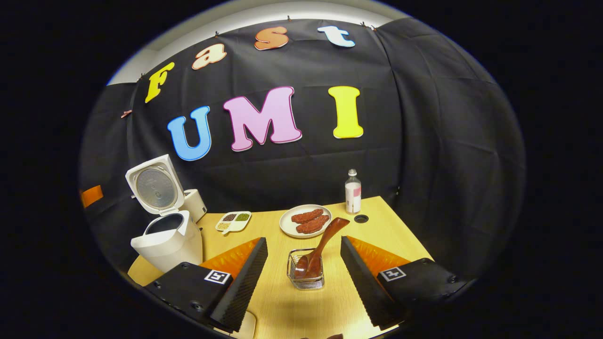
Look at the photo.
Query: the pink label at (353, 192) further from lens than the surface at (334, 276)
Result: Yes
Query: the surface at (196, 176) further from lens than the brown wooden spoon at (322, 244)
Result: Yes
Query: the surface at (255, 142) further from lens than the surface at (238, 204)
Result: No
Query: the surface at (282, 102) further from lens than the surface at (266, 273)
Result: Yes
